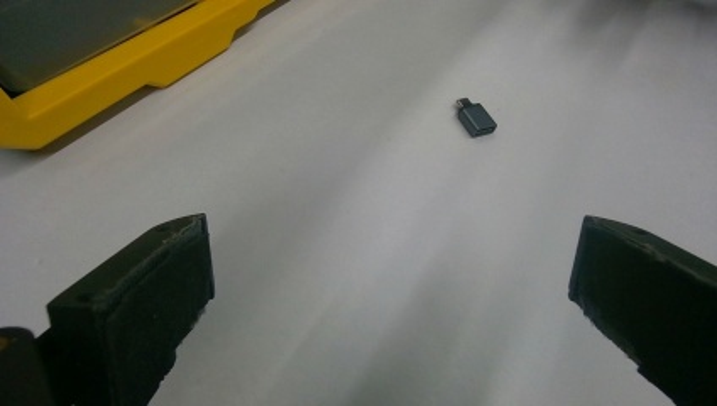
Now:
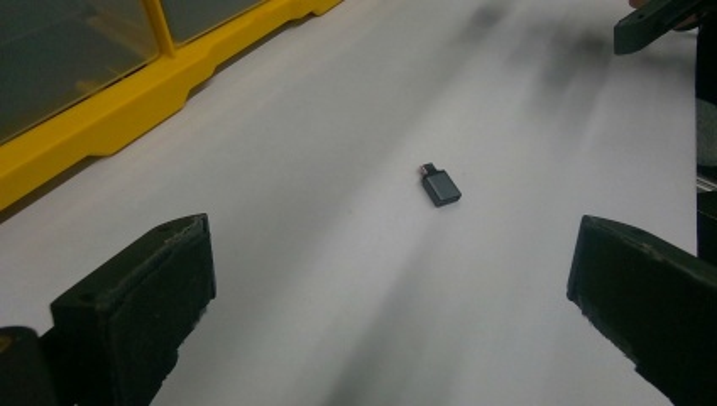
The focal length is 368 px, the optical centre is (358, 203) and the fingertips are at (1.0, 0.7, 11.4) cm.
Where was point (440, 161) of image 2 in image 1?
[476, 95]
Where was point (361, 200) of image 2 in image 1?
[399, 130]
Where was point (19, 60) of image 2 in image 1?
out of view
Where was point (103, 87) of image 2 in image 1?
[157, 22]
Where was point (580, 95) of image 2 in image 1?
[617, 33]
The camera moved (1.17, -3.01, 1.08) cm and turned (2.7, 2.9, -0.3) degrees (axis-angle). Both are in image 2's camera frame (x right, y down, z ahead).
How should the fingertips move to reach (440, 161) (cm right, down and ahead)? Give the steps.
Same point in image 1: (476, 95)
Lens distortion: small
Corrected for the turn = (476, 95) rotated by (-2.7, -2.9, 0.3) degrees = (455, 116)
Shift in y = 116 - 161 = -45 px
Pixels from centre = 116 - 203 = -87 px
Depth = (focal length * move down - pixels from centre * move ahead) / shift = (368 * (-3.01) - (-87) * 1.08) / (-45) = (-1107.68 - (-93.96)) / (-45) = -1013.72 / (-45) = 22.5 cm
Right of the camera = (x - centre x) * depth / focal length = (440 - 358) * 22.5 / 368 = 5.0 cm
Down from the camera = (y - centre y) * depth / focal length = (161 - 203) * 22.5 / 368 = -2.6 cm
Offset = (right, down, depth) - fingertips = (5.0, -2.6, 22.5) - (1.0, 0.7, 11.4) = (4.0, -3.3, 11.1) cm
Between the fingers? no
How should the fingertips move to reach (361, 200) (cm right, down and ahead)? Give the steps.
Same point in image 1: (399, 130)
Lens distortion: small
Corrected for the turn = (399, 130) rotated by (-2.7, -2.9, 0.3) degrees = (380, 148)
Shift in y = 148 - 200 = -52 px
Pixels from centre = 148 - 203 = -55 px
Depth = (focal length * move down - pixels from centre * move ahead) / shift = (368 * (-3.01) - (-55) * 1.08) / (-52) = (-1107.68 - (-59.4)) / (-52) = -1048.28 / (-52) = 20.2 cm
Right of the camera = (x - centre x) * depth / focal length = (361 - 358) * 20.2 / 368 = 0.2 cm
Down from the camera = (y - centre y) * depth / focal length = (200 - 203) * 20.2 / 368 = -0.2 cm
Offset = (right, down, depth) - fingertips = (0.2, -0.2, 20.2) - (1.0, 0.7, 11.4) = (-0.8, -0.9, 8.8) cm
Between the fingers? no
